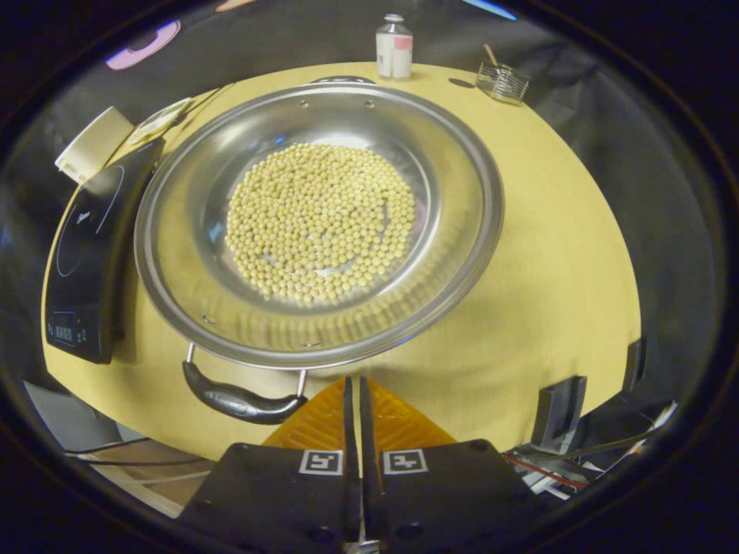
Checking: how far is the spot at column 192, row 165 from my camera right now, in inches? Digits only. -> 6.5
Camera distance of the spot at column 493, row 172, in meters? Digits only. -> 0.143
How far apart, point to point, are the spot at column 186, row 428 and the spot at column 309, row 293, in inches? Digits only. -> 8.2
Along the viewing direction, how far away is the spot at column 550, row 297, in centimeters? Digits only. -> 19.0
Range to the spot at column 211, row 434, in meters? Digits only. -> 0.149
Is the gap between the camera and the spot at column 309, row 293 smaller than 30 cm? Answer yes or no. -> yes
